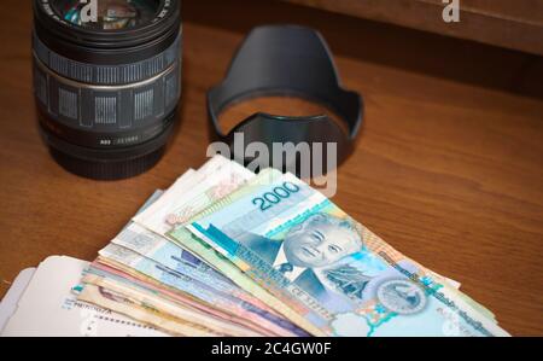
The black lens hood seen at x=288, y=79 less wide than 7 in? yep
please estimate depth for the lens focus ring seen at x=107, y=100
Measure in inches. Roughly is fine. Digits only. 25
